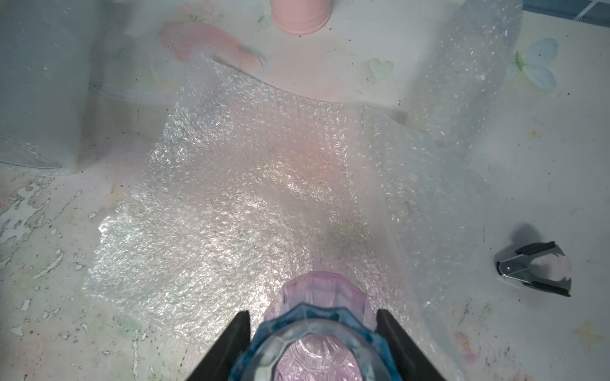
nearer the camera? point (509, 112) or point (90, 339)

point (90, 339)

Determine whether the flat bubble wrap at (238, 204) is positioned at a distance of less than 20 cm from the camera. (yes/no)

no

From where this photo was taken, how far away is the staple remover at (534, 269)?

about 23.3 cm

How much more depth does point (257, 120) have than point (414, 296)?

about 6.0 cm

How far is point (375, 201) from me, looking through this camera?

about 25.6 cm

